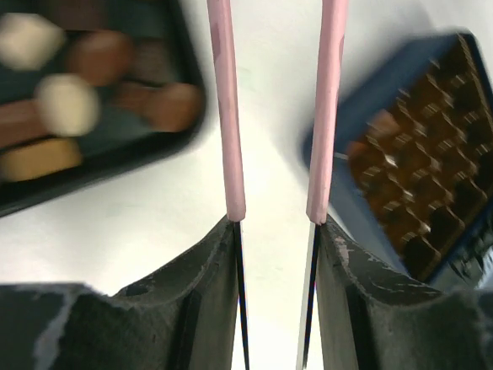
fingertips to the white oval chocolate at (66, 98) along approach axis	8.9cm.
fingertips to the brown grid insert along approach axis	14.2cm.
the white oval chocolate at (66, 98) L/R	Left.
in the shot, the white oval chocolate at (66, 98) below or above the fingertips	Above.
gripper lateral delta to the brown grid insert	13.7cm right.
